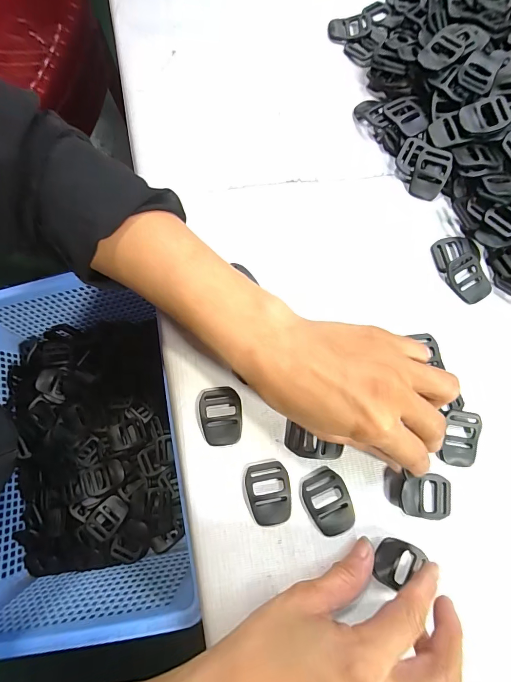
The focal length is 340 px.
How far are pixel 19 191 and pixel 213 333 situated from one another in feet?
0.439

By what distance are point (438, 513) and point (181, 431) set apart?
0.184 m

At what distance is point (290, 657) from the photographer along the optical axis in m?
0.160

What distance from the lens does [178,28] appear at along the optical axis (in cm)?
31.9

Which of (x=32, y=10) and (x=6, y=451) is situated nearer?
(x=6, y=451)

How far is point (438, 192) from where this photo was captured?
0.296 meters

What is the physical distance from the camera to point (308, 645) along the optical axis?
16.2 cm

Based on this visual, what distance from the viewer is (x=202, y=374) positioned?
250 mm

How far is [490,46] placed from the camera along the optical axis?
11.85 inches

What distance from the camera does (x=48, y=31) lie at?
27.66 inches

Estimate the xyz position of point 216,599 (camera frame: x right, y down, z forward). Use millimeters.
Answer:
(-25, 162, 216)

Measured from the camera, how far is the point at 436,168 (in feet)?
0.956

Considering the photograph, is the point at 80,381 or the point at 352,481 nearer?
the point at 352,481

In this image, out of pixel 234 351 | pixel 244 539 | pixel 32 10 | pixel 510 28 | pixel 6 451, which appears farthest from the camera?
pixel 32 10

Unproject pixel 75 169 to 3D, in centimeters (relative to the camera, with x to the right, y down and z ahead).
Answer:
(-10.4, -9.9, 19.9)

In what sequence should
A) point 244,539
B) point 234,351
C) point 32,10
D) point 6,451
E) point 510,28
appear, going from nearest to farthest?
point 234,351 < point 244,539 < point 6,451 < point 510,28 < point 32,10

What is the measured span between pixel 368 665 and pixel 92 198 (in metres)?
0.271

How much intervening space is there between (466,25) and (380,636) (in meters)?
0.466

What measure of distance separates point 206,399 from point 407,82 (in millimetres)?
327

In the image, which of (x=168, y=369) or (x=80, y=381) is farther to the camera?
(x=80, y=381)

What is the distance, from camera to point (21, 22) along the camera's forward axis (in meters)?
0.705

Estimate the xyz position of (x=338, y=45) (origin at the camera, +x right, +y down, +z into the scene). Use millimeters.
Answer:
(80, -286, 332)

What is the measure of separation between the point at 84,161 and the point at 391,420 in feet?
0.735
